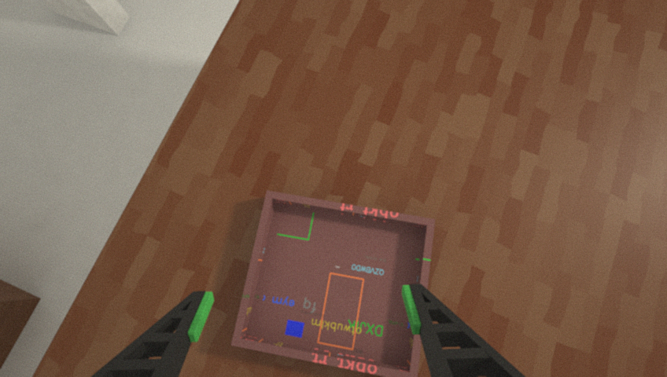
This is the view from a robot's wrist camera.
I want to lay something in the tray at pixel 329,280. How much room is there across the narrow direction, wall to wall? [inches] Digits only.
4.9
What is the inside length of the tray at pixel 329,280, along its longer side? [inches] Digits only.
5.7
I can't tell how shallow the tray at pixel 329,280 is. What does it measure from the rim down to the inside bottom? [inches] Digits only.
0.6
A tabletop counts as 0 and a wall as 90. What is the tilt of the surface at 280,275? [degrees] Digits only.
0
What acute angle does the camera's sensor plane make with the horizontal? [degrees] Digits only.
14
